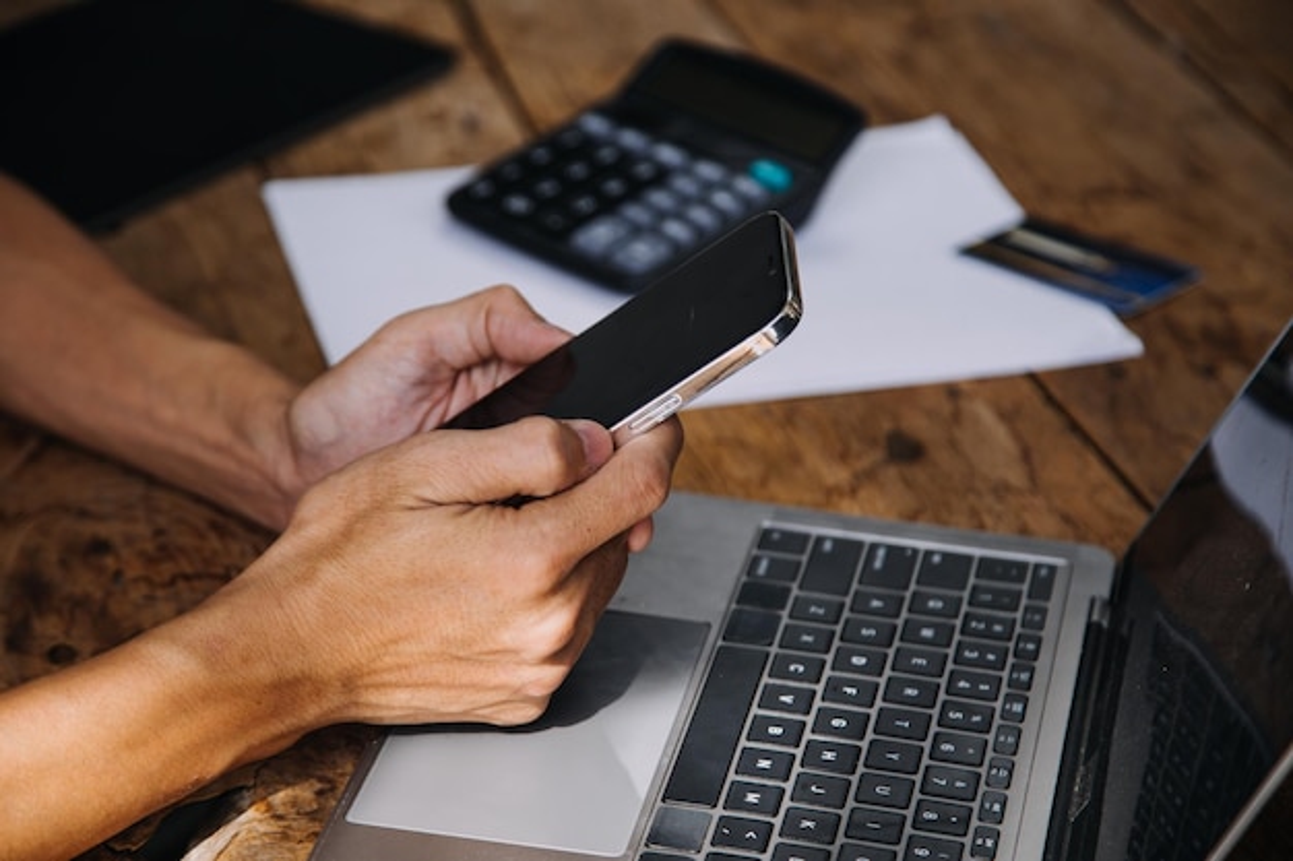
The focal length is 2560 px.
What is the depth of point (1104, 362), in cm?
96.7
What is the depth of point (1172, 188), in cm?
107.3
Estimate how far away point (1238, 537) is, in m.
0.77
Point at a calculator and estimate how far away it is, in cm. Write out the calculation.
Pixel: (664, 164)
Edge pixels: (474, 226), (854, 106)
Apparent size = √((854 - 474)² + (226 - 106)²) = 398 px
True size ≈ 16.0 cm
Distance from the camera = focal length × true size / apparent size = 2560 × 16.0 / 398 = 102.9 cm
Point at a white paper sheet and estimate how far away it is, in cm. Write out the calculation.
Pixel: (841, 271)
Edge pixels: (284, 246), (1139, 345)
Apparent size = √((1139 - 284)² + (345 - 246)²) = 861 px
True size ≈ 33.8 cm
Distance from the camera = focal length × true size / apparent size = 2560 × 33.8 / 861 = 100.5 cm
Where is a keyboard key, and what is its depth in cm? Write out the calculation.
Pixel: (715, 727)
Edge pixels: (686, 802), (746, 649)
Apparent size = √((746 - 686)² + (802 - 649)²) = 164 px
True size ≈ 5.0 cm
Distance from the camera = focal length × true size / apparent size = 2560 × 5.0 / 164 = 78.0 cm
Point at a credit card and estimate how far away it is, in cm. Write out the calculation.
Pixel: (1087, 265)
Edge pixels: (963, 248), (1192, 283)
Apparent size = √((1192 - 963)² + (283 - 248)²) = 232 px
True size ≈ 9.2 cm
Distance from the camera = focal length × true size / apparent size = 2560 × 9.2 / 232 = 101.5 cm
